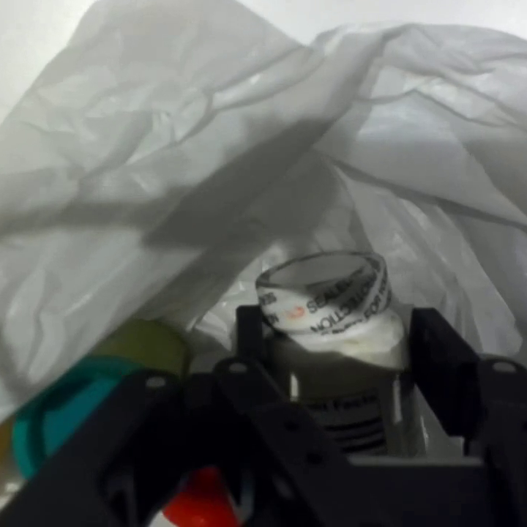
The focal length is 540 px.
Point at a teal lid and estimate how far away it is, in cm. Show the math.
Pixel: (51, 416)
Opposite edges: (14, 455), (112, 356)
Apparent span = sqrt((112 - 14)^2 + (455 - 356)^2) = 139 px
True span: about 4.0 cm
Distance from the camera = focal length * true span / apparent span = 540 * 4.0 / 139 = 15.5 cm
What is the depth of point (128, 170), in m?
0.129
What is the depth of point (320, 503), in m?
0.076
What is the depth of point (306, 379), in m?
0.145
